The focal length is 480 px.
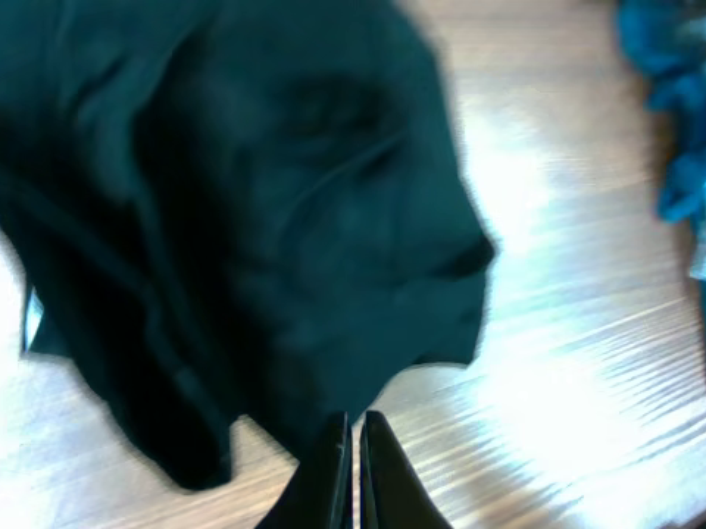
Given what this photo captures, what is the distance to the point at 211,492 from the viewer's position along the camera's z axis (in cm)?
30.0

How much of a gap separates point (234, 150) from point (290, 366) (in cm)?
13.8

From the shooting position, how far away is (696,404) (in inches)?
18.27

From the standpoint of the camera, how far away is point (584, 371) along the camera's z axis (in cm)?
41.1

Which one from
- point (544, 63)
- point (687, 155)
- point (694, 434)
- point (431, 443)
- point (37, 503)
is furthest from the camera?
point (694, 434)

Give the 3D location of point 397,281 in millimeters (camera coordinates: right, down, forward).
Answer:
(31, 12, 325)

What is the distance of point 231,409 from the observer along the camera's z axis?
0.955ft

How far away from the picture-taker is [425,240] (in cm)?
33.5

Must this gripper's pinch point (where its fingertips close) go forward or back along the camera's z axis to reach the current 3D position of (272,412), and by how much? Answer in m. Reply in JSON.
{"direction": "forward", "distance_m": 0.204}

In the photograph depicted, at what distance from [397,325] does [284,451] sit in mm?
111

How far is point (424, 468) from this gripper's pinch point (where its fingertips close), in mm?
288

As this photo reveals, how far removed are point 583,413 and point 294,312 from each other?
11.02 inches

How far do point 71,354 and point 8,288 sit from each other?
1.95 inches

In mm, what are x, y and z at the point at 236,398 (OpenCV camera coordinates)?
(-72, 83, 294)

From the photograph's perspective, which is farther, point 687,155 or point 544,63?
point 687,155

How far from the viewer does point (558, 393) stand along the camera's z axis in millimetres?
400

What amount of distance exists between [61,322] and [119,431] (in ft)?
0.232

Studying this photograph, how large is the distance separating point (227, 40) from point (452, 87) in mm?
170

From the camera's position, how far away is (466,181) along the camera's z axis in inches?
14.43

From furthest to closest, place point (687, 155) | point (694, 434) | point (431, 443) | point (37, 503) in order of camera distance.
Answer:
1. point (694, 434)
2. point (687, 155)
3. point (431, 443)
4. point (37, 503)

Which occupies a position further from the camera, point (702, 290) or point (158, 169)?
point (702, 290)

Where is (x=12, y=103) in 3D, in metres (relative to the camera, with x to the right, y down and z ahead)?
(-0.186, -0.088, 0.262)

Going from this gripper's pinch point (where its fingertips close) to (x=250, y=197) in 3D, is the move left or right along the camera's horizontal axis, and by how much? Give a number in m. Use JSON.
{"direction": "left", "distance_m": 0.063}

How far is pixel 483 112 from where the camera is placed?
1.237 ft

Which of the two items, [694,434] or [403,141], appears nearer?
[403,141]

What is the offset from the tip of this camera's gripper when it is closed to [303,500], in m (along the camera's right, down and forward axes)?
(-0.007, -0.004, -0.034)

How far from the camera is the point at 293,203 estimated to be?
11.83 inches
